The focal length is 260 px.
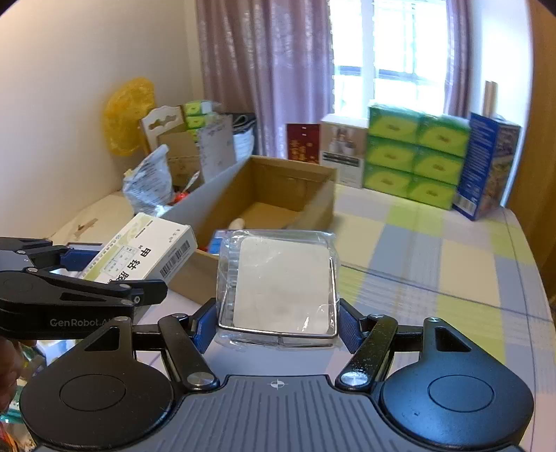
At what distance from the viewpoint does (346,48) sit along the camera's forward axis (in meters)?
1.392

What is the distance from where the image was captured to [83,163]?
1225 millimetres

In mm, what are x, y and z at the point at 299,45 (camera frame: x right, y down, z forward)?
(135, -1119, 1340)

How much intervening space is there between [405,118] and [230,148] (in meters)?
1.128

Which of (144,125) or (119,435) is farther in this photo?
(144,125)

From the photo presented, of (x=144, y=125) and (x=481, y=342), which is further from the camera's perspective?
(x=144, y=125)

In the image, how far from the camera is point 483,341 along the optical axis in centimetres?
29.6

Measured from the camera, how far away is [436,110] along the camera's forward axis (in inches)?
51.95

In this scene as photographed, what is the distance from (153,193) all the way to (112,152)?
0.624m

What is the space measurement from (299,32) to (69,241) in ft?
5.812

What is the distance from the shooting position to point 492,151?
44.8cm

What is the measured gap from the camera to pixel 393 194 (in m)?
0.672

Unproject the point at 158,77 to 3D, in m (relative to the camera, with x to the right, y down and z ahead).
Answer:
(-0.856, -1.089, 1.534)

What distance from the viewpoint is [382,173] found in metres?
0.657

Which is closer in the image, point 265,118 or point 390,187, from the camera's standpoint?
point 390,187

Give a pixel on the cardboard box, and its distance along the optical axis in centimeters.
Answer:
(278, 194), 62.2 centimeters

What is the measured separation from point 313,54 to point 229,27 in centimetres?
66.4

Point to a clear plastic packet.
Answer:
(282, 286)

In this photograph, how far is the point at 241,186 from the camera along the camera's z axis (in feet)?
1.946
